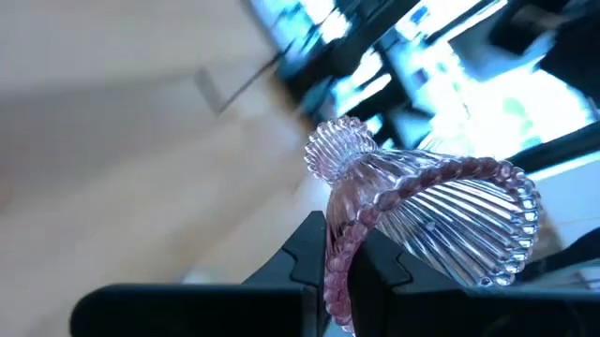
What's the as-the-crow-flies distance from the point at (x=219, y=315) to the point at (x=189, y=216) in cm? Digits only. 38.0
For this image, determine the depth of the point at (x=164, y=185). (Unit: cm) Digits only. 37.9
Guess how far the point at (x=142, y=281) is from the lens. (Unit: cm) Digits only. 31.6
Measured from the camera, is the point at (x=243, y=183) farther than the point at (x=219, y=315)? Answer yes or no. Yes.
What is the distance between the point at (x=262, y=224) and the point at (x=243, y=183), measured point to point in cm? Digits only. 7.0
